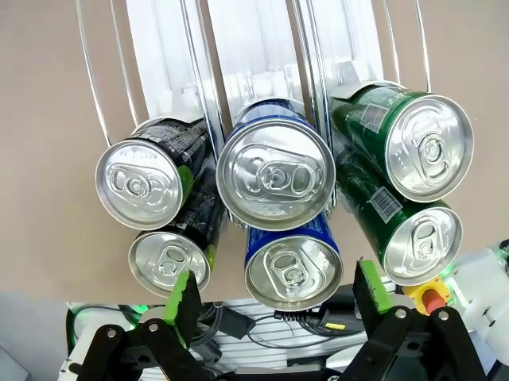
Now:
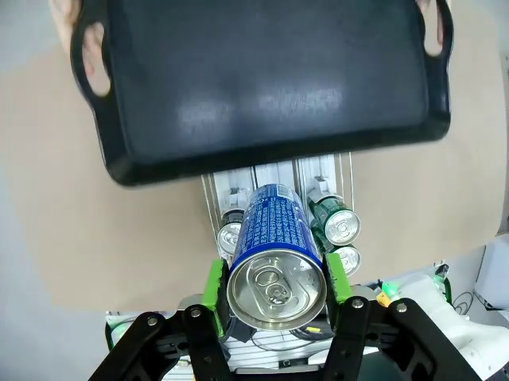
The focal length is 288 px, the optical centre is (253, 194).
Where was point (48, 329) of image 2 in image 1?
[49, 303]
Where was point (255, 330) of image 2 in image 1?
[254, 323]
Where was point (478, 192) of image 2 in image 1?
out of view
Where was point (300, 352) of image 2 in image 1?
[316, 350]
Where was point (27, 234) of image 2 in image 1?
out of view
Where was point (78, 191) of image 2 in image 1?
out of view
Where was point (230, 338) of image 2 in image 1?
[218, 332]
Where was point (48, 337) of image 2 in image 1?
[50, 311]
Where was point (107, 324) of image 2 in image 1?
[69, 309]
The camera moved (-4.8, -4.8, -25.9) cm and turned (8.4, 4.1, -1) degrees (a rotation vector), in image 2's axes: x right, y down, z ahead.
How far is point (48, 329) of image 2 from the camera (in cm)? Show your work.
In image 1: (49, 303)
Lens distortion: too large to triangulate
Estimated depth ≈ 171.4 cm
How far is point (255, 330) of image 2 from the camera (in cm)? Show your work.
In image 1: (254, 323)
Lens distortion: too large to triangulate
Estimated depth ≈ 74.9 cm
